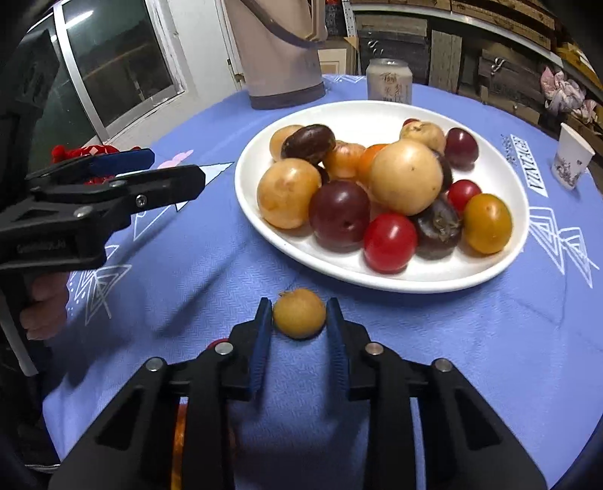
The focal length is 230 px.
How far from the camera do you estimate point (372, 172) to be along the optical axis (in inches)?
4.71

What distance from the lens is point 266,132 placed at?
215mm

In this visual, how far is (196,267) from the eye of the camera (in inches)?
6.79

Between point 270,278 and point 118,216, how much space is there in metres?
0.11

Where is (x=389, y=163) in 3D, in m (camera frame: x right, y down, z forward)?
(0.048, -0.045, 0.110)

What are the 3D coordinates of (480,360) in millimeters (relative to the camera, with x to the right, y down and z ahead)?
(108, 67, 92)

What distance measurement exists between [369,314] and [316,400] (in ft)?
0.19

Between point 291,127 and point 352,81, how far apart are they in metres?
0.38

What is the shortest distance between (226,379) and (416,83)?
1.40 metres

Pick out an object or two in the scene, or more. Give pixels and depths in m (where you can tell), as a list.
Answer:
- blue patterned tablecloth (490, 358)
- small round yellow-brown fruit (299, 313): 0.114 m

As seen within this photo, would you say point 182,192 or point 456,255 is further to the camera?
point 456,255

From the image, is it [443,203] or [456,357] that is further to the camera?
[443,203]

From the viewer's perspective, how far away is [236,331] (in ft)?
0.31

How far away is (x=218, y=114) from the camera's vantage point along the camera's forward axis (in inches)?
16.20

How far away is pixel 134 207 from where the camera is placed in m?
0.08

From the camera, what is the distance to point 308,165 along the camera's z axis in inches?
5.12

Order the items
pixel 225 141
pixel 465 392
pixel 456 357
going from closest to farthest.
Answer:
pixel 465 392, pixel 456 357, pixel 225 141

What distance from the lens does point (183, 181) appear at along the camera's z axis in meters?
0.10
